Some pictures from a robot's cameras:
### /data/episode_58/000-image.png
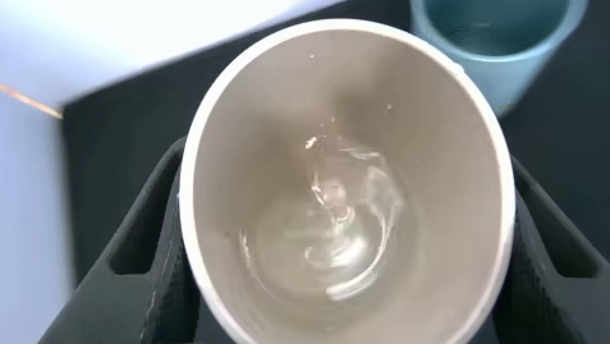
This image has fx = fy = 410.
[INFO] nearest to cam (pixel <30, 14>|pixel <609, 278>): pixel <609, 278>
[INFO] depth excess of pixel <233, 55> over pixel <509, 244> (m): 0.258
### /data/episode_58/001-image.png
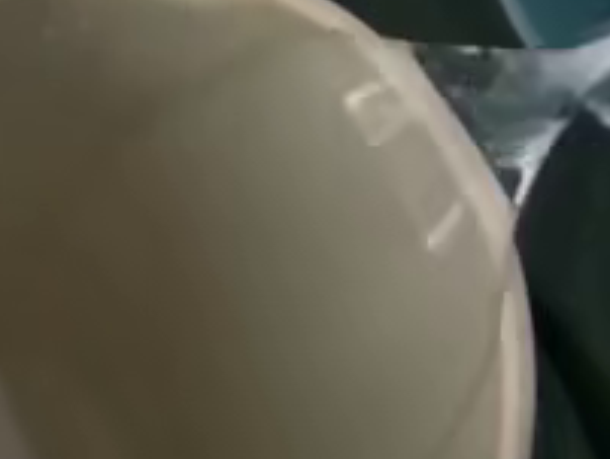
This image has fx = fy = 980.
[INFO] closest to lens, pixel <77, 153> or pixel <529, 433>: pixel <529, 433>
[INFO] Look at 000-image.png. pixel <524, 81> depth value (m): 0.226
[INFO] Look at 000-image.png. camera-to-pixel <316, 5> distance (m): 0.340
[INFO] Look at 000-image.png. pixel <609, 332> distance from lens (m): 0.067
